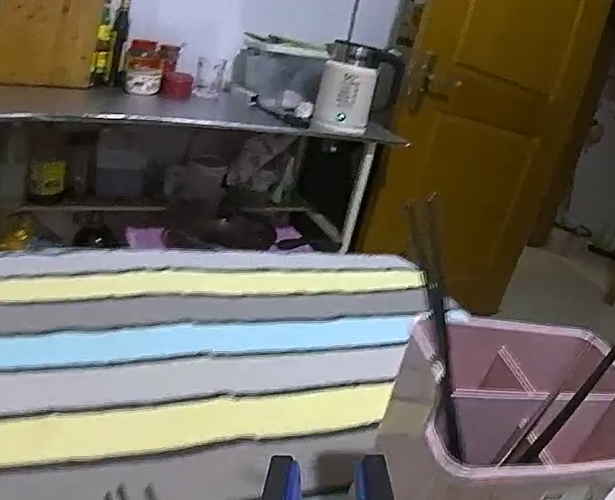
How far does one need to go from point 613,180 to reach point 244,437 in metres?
3.956

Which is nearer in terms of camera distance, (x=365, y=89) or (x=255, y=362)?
(x=255, y=362)

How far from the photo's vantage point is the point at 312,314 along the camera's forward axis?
1.788ft

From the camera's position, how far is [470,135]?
166.8 centimetres

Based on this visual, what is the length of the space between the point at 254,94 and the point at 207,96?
141mm

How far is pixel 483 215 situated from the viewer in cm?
188.5

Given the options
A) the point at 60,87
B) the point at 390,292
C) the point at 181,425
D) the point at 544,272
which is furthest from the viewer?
the point at 544,272

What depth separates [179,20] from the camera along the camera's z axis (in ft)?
4.825

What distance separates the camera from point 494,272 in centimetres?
207.1

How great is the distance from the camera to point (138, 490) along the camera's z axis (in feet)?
0.983

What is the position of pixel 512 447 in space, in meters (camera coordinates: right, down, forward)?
(0.120, 0.113, 0.278)

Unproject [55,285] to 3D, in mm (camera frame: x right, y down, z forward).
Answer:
(-252, 29, 490)

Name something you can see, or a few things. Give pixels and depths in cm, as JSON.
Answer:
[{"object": "cutting board", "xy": [49, 14], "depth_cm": 125.0}, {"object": "kettle", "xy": [348, 92], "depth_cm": 132.0}, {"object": "pink utensil holder", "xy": [512, 446], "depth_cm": 27.9}, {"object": "open wooden door", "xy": [503, 57], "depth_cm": 157.9}]

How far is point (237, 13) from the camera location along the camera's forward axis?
153.5 centimetres

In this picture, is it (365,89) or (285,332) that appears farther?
(365,89)

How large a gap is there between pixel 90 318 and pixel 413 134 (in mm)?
1293

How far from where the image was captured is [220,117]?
1267mm

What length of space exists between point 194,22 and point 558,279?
2.435m
